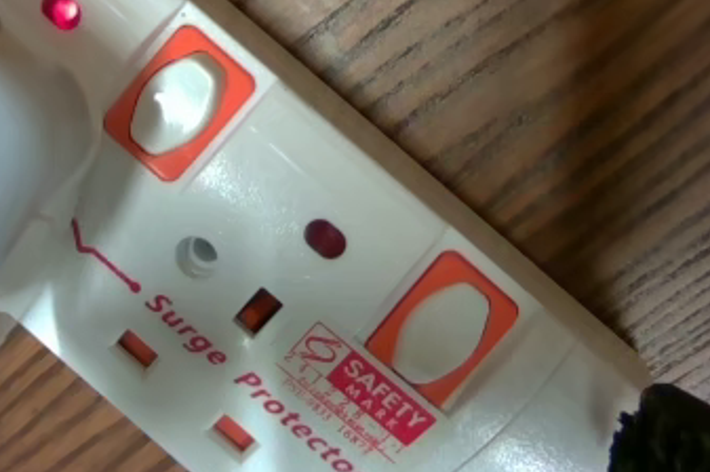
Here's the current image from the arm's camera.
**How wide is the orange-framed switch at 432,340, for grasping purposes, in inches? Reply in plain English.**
In reality, the orange-framed switch at 432,340 is 0.8 inches wide.

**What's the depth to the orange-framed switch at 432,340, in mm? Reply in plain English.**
Measured from the camera, the orange-framed switch at 432,340 is 106 millimetres away.

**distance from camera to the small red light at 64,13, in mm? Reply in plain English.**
Along the camera's viewing axis, the small red light at 64,13 is 107 millimetres out.

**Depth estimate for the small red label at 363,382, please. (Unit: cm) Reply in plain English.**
The small red label at 363,382 appears at a camera distance of 10.9 centimetres.

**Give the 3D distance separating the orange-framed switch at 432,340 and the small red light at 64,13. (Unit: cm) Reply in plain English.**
The vector from the orange-framed switch at 432,340 to the small red light at 64,13 has a length of 7.7 centimetres.

